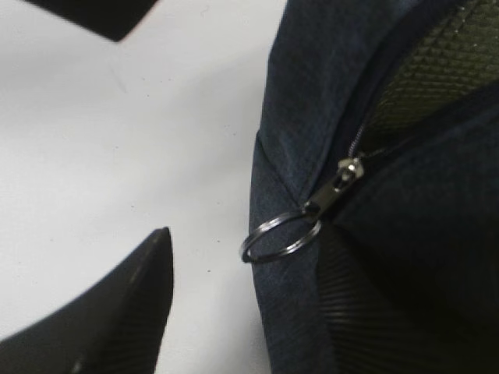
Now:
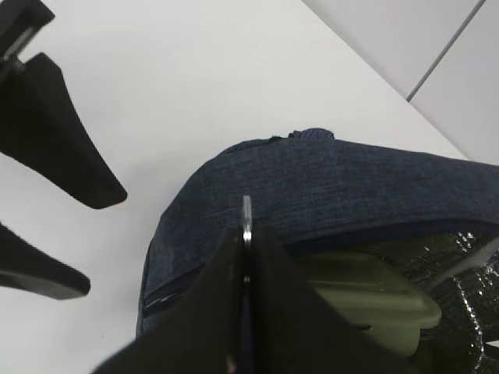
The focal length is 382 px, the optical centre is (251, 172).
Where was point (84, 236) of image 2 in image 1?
[153, 168]
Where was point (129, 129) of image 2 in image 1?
[185, 47]
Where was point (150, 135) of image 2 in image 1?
[211, 51]
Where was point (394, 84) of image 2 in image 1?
out of view
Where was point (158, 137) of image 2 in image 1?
[222, 51]
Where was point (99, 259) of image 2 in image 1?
[176, 194]
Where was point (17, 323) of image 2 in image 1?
[85, 278]
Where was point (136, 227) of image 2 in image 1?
[215, 153]
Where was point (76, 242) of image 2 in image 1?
[145, 176]
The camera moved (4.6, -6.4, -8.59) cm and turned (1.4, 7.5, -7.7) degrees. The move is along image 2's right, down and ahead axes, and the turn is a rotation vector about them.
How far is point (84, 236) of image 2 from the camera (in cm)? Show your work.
Match in image 1: (153, 168)
Lens distortion: small
With the camera's turn undone = (153, 168) rotated by (-1.4, -7.5, 7.7) degrees = (99, 160)
Disparity in y = 160 − 236 = -76 px
Pixels from centre = 160 − 172 = -12 px
Depth = (focal length × move down − pixels from centre × move ahead) ÷ disparity = (382 × (-6.4) − (-12) × (-8.59)) ÷ (-76) = (-2444.8 − 103.08) ÷ (-76) = -2547.88 ÷ (-76) = 33.5 cm
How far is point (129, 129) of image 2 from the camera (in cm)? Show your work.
Match in image 1: (185, 47)
Lens distortion: small
With the camera's turn undone = (185, 47) rotated by (-1.4, -7.5, 7.7) degrees = (150, 43)
Disparity in y = 43 − 129 = -86 px
Pixels from centre = 43 − 172 = -129 px
Depth = (focal length × move down − pixels from centre × move ahead) ÷ disparity = (382 × (-6.4) − (-129) × (-8.59)) ÷ (-86) = (-2444.8 − 1108.11) ÷ (-86) = -3552.91 ÷ (-86) = 41.3 cm
